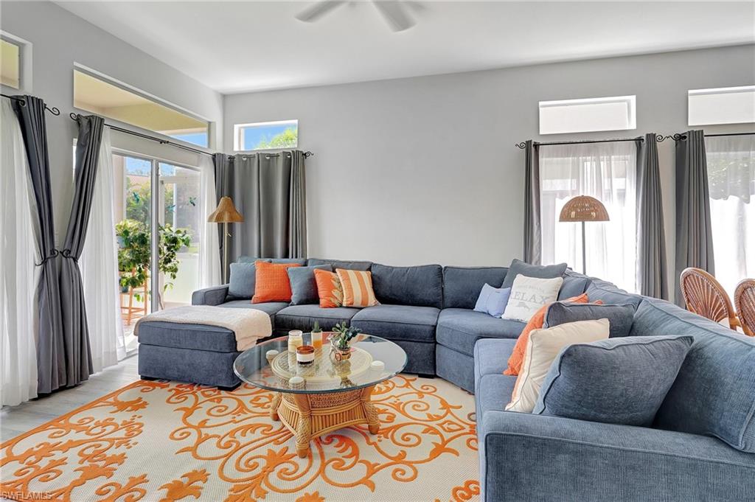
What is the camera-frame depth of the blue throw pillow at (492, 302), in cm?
326.2
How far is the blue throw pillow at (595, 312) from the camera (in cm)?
167.2
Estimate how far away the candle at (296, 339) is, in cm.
243.0
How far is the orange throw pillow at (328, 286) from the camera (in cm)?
371.1
